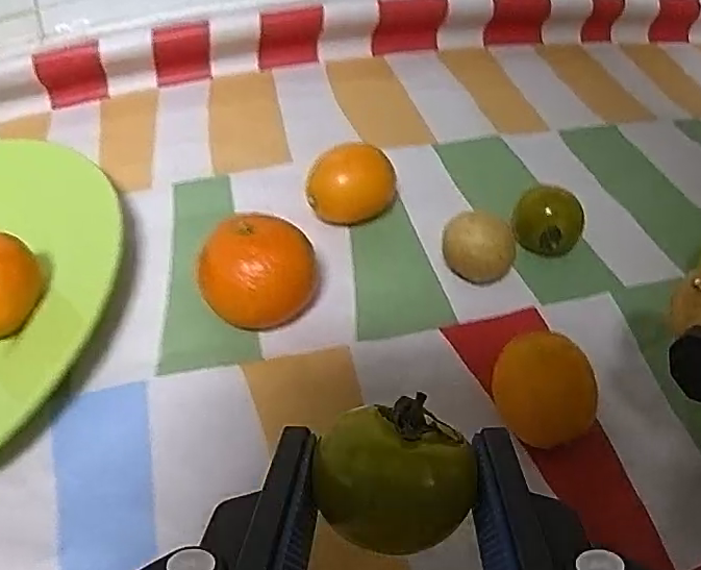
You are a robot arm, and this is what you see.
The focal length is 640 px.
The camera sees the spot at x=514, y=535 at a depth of 87 mm.
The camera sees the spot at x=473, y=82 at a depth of 359 mm.
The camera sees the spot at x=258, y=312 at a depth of 214 mm.
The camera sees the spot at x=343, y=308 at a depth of 232 mm.
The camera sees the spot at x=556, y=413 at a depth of 173 mm.
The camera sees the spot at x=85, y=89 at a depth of 357 mm.
